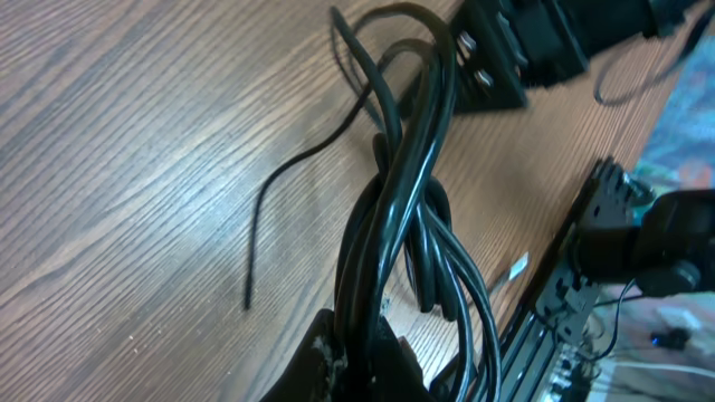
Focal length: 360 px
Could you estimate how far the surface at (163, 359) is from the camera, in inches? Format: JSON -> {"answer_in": 11.1}
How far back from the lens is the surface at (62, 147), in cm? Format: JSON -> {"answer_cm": 28.1}
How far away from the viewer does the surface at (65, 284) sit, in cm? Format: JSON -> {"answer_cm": 26.9}
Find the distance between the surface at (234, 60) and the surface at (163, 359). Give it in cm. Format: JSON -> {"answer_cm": 26.5}
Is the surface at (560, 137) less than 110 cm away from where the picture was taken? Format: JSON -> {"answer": true}
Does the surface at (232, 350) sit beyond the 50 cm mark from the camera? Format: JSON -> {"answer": false}
